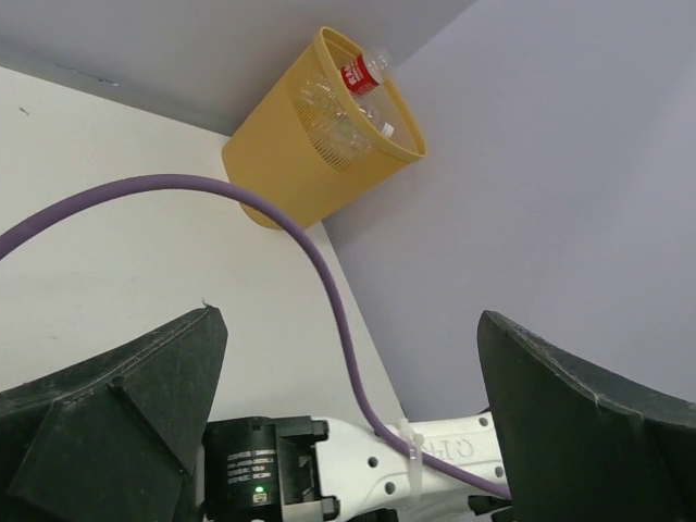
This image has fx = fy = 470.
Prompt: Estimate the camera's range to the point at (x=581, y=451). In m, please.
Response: The camera is separated from the point at (x=581, y=451) by 0.075 m.

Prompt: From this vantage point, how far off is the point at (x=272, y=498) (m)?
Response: The range from the camera to the point at (x=272, y=498) is 0.265 m.

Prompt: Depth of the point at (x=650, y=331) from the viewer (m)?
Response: Relative to the camera, the point at (x=650, y=331) sits at a depth of 0.740 m.

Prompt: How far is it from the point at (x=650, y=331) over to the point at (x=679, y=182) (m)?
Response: The straight-line distance between the point at (x=650, y=331) and the point at (x=679, y=182) is 0.240 m.

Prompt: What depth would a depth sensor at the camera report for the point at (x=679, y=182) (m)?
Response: By my estimate, the point at (x=679, y=182) is 0.717 m from the camera.

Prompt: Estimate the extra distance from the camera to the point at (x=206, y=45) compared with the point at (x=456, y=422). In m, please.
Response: The additional distance from the camera to the point at (x=206, y=45), beyond the point at (x=456, y=422), is 0.459 m.

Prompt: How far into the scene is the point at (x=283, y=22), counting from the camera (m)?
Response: The point at (x=283, y=22) sits 0.808 m from the camera.

